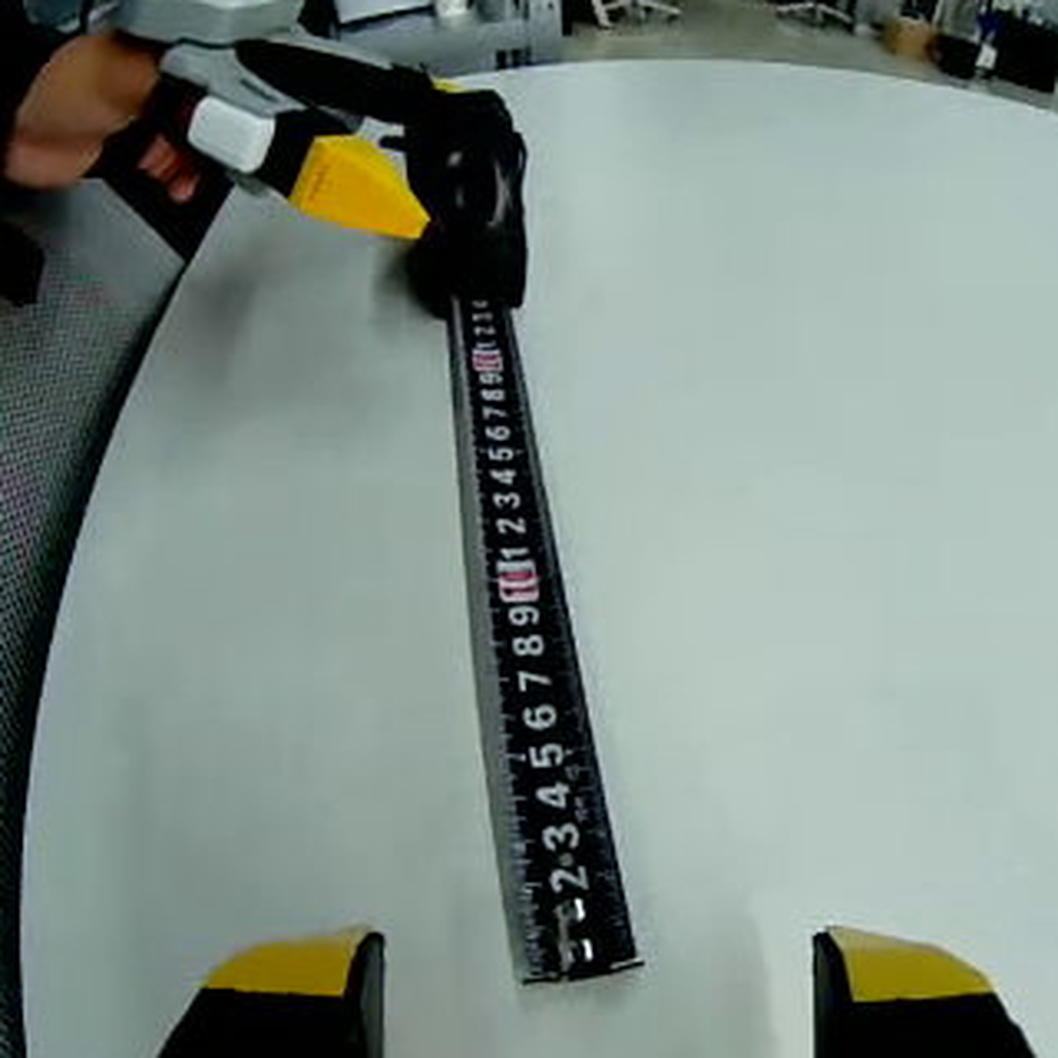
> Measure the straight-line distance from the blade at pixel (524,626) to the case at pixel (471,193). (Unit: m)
0.172 m
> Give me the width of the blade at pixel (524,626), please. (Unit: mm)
26 mm
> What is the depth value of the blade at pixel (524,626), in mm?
178 mm
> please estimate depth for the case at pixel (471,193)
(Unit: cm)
23.0 cm
